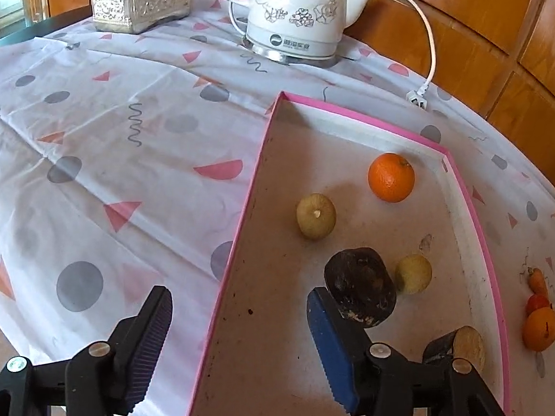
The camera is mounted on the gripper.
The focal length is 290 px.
(1) With the gripper opened to 6.3 cm, will the pale fruit @ column 316, row 212 fit between the fingers? Answer yes or no.
Solution: Yes
(2) I want to know how far the white ceramic kettle is from the camera. (in centimeters) No need to be exact.
Solution: About 32 cm
